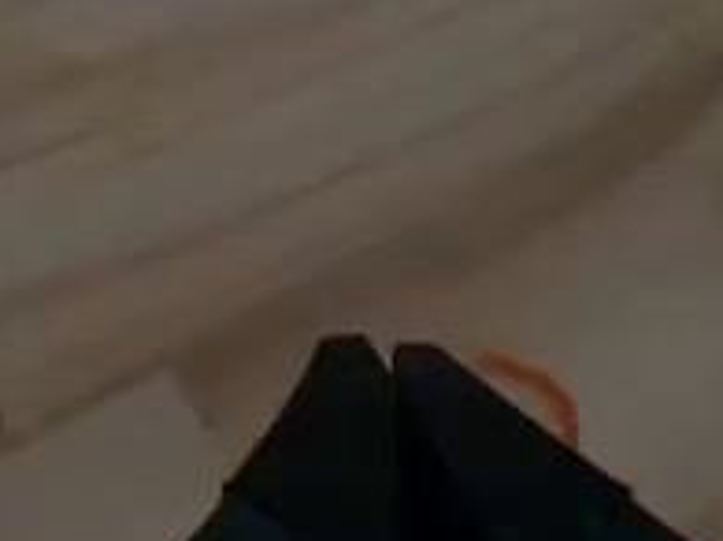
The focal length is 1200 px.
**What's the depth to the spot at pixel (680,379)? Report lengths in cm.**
44.7 cm

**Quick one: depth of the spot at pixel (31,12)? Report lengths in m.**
0.355 m

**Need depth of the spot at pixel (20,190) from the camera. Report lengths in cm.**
33.2 cm

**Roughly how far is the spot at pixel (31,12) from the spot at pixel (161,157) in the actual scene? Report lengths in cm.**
5.9 cm

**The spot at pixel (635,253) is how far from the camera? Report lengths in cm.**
46.1 cm

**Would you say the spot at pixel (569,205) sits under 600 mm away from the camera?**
yes

